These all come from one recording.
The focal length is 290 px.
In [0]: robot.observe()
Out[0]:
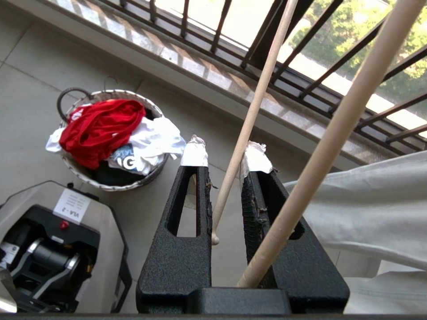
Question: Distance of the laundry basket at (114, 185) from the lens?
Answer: About 97.7 centimeters

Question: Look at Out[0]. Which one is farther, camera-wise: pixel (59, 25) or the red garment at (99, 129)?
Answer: Pixel (59, 25)

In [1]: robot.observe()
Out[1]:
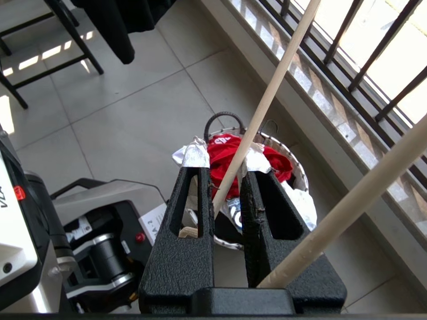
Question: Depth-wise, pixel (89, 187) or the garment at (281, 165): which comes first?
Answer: The garment at (281, 165)

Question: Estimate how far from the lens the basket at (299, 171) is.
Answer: About 85.9 centimeters

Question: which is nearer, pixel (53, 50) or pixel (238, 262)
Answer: Pixel (238, 262)

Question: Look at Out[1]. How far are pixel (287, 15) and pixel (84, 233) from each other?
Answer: About 105.4 centimeters

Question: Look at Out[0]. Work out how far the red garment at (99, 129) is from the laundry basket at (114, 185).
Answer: About 19.9 centimeters

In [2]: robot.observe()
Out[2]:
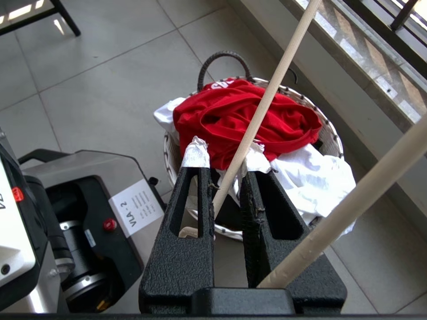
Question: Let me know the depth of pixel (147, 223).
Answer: About 64.0 centimeters

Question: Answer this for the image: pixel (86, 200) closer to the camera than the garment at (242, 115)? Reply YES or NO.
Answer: NO

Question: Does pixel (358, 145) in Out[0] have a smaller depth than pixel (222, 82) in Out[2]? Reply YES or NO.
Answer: NO

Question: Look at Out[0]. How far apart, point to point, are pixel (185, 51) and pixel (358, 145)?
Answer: About 79.1 centimeters

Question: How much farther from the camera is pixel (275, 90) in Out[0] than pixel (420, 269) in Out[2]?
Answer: 32.5 centimeters

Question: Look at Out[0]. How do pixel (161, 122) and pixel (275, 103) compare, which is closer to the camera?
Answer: Pixel (161, 122)

